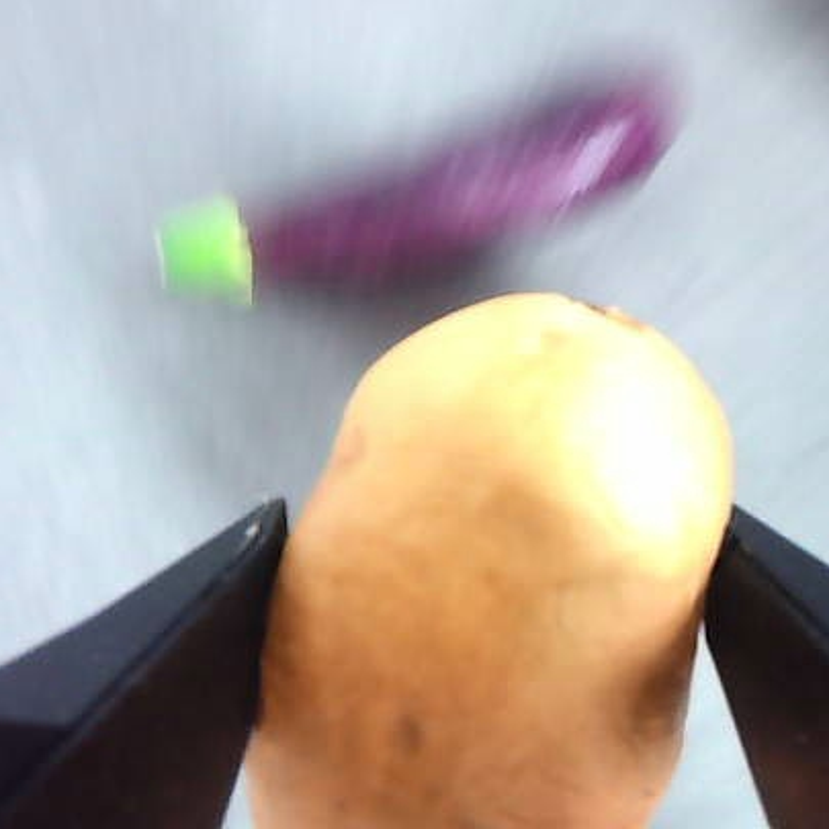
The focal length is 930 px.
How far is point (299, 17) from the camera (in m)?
0.38
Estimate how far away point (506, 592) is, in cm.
9.3
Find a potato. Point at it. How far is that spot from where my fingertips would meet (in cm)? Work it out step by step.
Where the fingertips would meet: at (490, 526), depth: about 13.3 cm
Potato: at (506, 563), depth: about 9.4 cm
Ahead = object depth - fingertip depth = 9.4 - 13.3 = -3.9 cm
Right of the fingertips: about 0.2 cm
Down from the fingertips: about -0.4 cm
Straight-line distance = sqrt(ahead^2 + right^2 + down^2) = sqrt((-3.9)^2 + 0.2^2 + (-0.4)^2) = 3.9 cm
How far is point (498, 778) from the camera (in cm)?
9.5
